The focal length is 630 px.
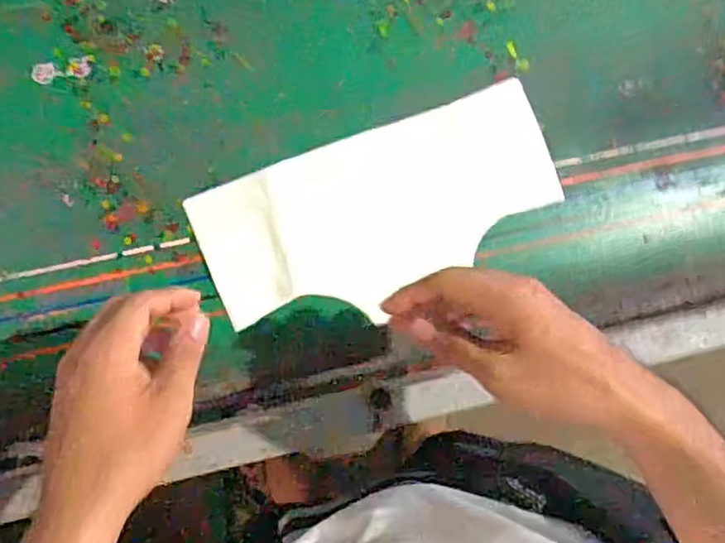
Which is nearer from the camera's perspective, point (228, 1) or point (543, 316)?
point (543, 316)

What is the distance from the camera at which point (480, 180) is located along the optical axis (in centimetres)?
53.1

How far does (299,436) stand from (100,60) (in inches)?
13.55

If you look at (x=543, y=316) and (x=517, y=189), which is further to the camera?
(x=517, y=189)

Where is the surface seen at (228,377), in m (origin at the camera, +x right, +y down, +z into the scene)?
(-0.106, 0.083, 0.501)

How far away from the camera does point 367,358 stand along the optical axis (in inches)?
20.28

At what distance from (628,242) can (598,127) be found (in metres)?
0.102

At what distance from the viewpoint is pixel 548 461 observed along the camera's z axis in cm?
47.6

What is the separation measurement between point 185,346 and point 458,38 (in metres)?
0.345

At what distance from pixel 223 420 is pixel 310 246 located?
0.503 ft

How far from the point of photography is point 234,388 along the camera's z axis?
0.503m

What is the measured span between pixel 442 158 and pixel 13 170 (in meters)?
0.343

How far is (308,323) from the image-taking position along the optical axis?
1.679ft

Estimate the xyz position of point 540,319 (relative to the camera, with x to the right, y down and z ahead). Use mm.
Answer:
(100, 27, 355)

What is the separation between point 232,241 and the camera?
50.5 cm

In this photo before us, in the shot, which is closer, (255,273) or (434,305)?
(434,305)

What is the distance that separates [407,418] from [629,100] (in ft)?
1.092

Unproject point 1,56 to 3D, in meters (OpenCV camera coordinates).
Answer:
(-0.286, -0.170, 0.503)

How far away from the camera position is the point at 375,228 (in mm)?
519

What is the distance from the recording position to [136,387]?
35.7cm

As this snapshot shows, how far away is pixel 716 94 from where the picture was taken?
55.8 cm
